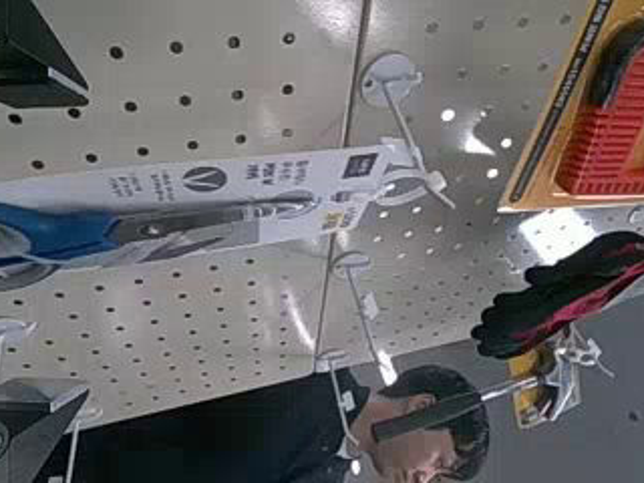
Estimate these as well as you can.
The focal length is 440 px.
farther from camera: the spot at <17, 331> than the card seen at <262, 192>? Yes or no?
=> yes
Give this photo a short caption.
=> Tools hanging on a pegboard display
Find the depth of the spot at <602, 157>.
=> 8.9 in
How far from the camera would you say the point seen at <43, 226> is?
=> 6.2 in
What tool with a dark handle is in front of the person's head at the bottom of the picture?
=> A hammer
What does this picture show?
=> A sideways view of a pegboard display with tools and other goods hanging from hooks, and a dark-haired person in black at the bottom.
